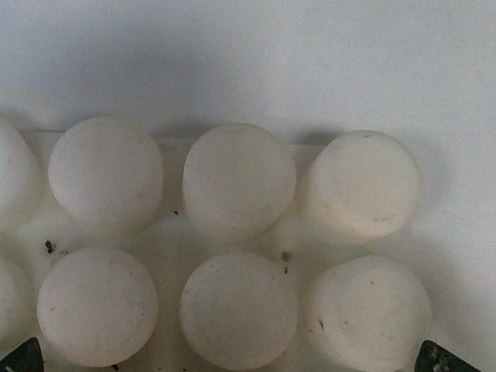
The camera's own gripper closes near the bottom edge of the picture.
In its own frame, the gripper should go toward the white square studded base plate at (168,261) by 1.1 cm to the left and 1.2 cm up.
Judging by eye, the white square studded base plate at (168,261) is 11.3 cm from the camera.
